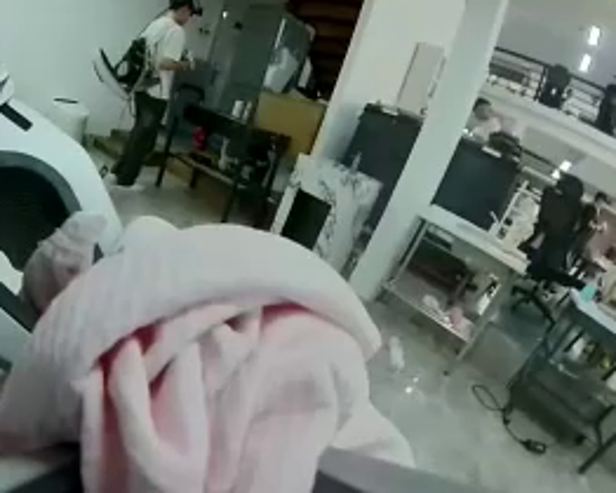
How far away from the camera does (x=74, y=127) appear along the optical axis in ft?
9.923

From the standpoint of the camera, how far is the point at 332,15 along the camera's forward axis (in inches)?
139.91

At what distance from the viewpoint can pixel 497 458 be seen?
1.624m

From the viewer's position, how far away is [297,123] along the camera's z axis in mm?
2929

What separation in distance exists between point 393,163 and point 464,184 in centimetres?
53.4

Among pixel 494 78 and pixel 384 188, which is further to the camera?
pixel 494 78

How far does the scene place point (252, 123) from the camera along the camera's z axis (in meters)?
3.029

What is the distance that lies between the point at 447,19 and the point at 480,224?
274.1cm

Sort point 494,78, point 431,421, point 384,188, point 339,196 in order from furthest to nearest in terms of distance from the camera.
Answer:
point 494,78, point 384,188, point 339,196, point 431,421

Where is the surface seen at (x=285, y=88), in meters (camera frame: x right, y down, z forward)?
(-0.166, -1.578, 3.433)

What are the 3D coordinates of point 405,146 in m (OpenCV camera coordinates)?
(0.743, -0.736, 2.704)

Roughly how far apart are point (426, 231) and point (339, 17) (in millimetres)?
2520

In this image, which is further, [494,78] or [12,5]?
[494,78]

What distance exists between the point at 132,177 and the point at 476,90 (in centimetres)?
263.4

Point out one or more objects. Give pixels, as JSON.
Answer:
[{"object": "cloth", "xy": [189, 421]}]

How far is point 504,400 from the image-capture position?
2.145m

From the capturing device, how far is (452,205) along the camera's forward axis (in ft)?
8.473

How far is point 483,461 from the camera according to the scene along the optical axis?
61.68 inches
